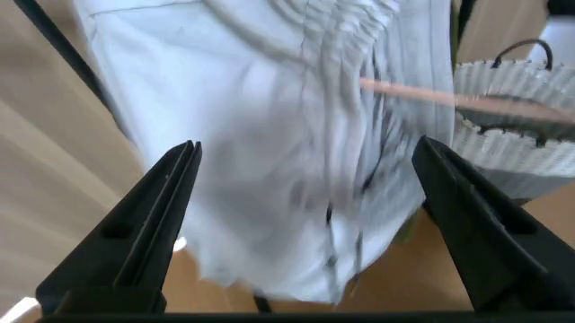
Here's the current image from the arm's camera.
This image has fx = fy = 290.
What's the depth of pixel (494, 166) in this frame? Tell me briefly.
=> From the viewpoint of this photo, pixel (494, 166) is 35.4 inches away.
Pixel (491, 193) or pixel (507, 75): which one is farther away from the camera? Tell me briefly.
=> Comparing how far pixel (491, 193) and pixel (507, 75) are from the camera, the farther is pixel (507, 75).
In this picture, how far from the camera is pixel (541, 49)? Tell me briefly.
=> From the viewpoint of this photo, pixel (541, 49) is 37.4 inches away.
Which object lies further away from the lens, pixel (208, 288) or pixel (58, 134)? Tell me briefly.
=> Comparing pixel (58, 134) and pixel (208, 288), the more distant object is pixel (208, 288).
